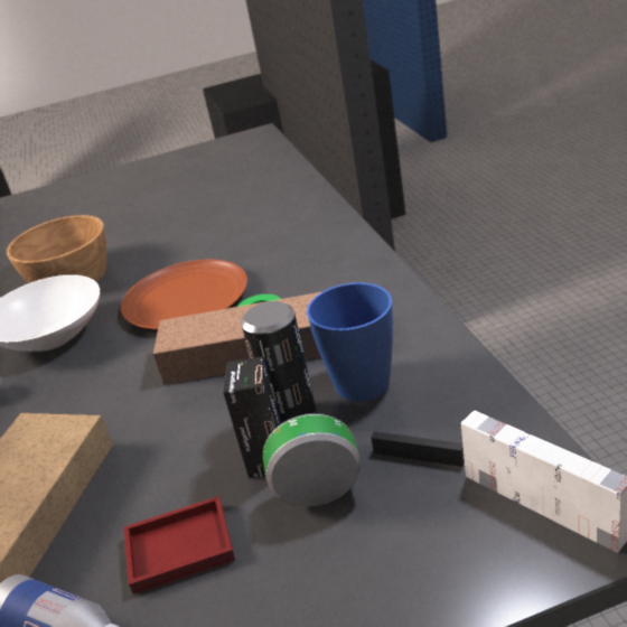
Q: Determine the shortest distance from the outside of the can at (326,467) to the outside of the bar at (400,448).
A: 0.031 m
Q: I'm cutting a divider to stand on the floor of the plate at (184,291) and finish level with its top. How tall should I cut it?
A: 0.011 m
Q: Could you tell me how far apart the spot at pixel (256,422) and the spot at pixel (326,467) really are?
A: 0.080 m
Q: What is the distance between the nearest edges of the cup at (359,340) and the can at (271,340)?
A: 0.018 m
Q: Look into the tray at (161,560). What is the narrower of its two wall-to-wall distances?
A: 0.060 m
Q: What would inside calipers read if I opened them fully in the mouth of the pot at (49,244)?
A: 0.135 m
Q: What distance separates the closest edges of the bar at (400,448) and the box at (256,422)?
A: 0.087 m
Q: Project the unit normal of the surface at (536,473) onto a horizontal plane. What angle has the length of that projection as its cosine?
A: 0°
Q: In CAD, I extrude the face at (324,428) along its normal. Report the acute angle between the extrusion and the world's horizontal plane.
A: 66°
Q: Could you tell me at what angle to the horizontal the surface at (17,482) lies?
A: 0°
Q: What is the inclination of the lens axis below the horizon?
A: 32°
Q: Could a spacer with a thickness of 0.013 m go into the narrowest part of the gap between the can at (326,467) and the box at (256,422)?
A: yes
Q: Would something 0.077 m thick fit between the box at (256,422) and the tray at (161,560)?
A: no
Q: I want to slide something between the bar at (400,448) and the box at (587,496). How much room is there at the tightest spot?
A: 0.010 m
